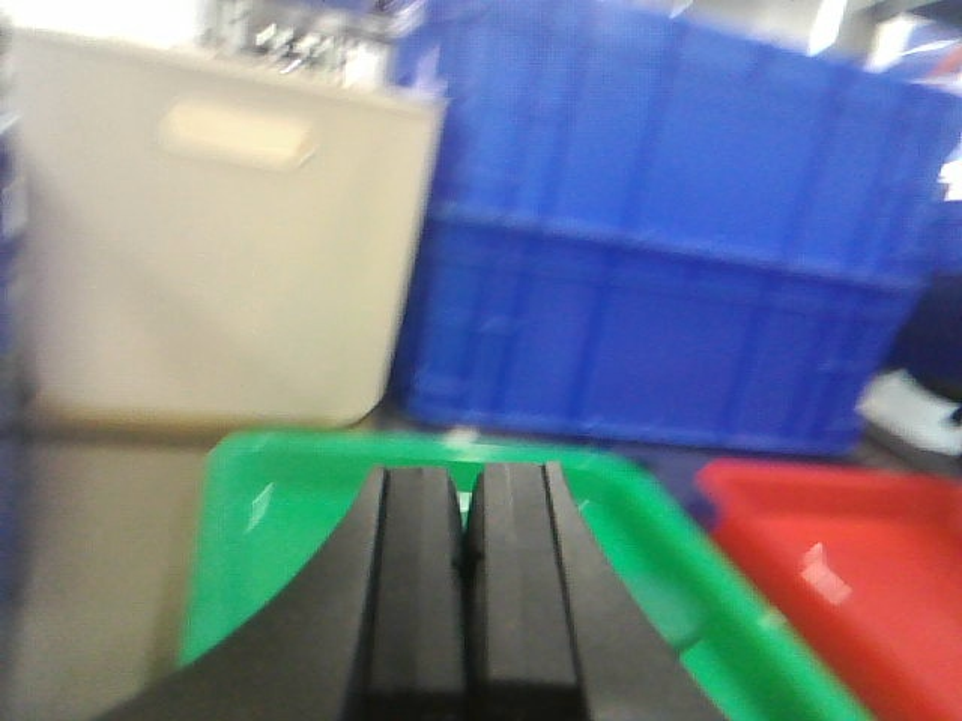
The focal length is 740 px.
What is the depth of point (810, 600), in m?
0.392
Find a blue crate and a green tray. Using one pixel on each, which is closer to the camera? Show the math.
Blue crate: at (546, 326), depth: about 55.5 cm
Green tray: at (281, 487), depth: about 42.6 cm
Depths: 42.6 < 55.5
Closer to the camera: green tray
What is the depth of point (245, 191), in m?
0.439
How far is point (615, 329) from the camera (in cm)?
57.0
